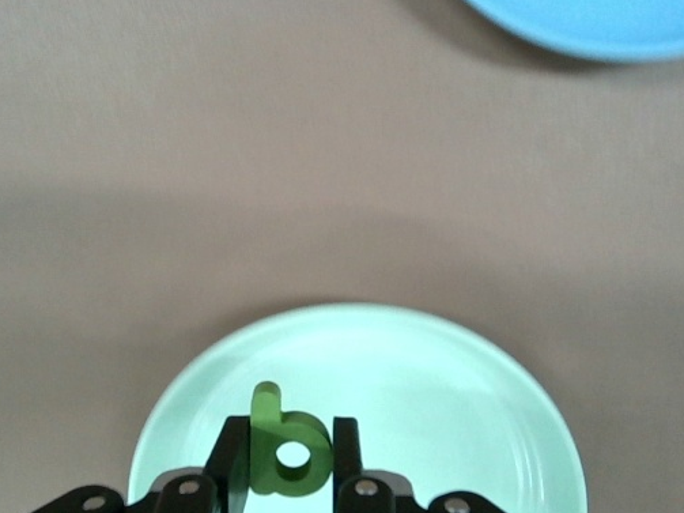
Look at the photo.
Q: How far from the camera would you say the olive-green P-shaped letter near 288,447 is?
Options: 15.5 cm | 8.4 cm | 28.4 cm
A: 15.5 cm
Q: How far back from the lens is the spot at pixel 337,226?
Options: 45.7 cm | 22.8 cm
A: 22.8 cm
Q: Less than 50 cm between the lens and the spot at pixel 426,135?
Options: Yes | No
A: Yes
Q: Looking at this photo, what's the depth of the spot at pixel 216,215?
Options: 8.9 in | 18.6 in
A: 8.9 in
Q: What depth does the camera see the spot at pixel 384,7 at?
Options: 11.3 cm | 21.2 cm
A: 21.2 cm
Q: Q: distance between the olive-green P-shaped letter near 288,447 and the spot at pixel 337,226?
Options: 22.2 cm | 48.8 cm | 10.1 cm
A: 10.1 cm
